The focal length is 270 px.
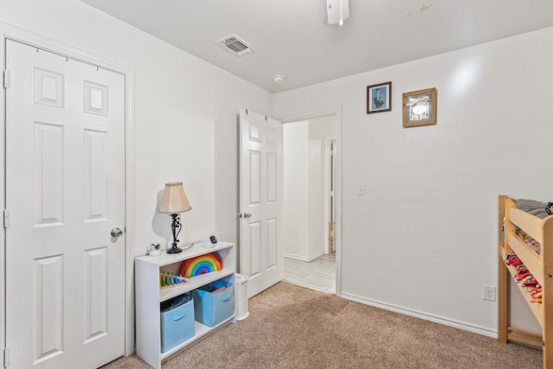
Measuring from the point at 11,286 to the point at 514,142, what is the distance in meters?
3.45

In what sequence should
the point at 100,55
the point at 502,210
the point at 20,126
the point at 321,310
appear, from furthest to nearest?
the point at 321,310 → the point at 502,210 → the point at 100,55 → the point at 20,126

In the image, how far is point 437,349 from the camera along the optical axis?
2.05 m

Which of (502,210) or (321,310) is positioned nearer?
(502,210)

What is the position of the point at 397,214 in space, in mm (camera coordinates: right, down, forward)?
(1154, 285, 2646)

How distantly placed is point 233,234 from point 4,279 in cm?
174

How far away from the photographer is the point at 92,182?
5.77 feet

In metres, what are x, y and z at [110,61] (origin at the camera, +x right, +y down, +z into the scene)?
(-1.14, -0.84, 1.84)

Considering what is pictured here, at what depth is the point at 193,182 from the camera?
244 centimetres

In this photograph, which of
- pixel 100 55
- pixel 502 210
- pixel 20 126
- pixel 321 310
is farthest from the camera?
pixel 321 310

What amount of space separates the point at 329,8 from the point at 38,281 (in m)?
2.20

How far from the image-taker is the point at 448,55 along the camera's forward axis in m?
2.37

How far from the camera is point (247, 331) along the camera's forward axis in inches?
89.1

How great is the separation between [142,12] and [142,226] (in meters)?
1.49

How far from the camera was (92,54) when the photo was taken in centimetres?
175

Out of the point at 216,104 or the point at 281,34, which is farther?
the point at 216,104

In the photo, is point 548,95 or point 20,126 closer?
point 20,126

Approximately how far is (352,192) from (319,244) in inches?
79.0

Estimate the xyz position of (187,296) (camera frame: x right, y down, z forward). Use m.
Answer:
(-0.71, 0.89, 2.16)

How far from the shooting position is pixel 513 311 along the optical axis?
2.15 metres

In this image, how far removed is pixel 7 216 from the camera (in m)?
1.42

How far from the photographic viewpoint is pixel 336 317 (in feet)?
8.24

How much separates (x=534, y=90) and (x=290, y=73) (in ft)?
6.51
